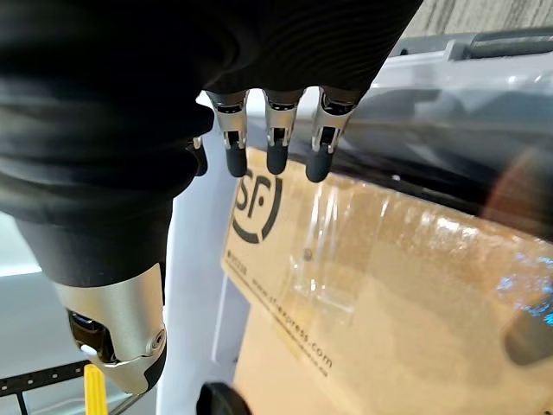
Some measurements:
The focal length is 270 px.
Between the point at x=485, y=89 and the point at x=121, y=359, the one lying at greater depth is the point at x=485, y=89.
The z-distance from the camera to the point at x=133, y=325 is 0.08m.
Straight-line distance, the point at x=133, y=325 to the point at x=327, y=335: 0.15m.
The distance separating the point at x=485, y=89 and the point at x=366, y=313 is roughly 0.13m.
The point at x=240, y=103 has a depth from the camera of 0.13m.
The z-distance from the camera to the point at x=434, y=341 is 0.14m.
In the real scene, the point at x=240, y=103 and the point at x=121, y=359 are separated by 0.11m, point to point.
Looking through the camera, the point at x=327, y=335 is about 0.19m away.
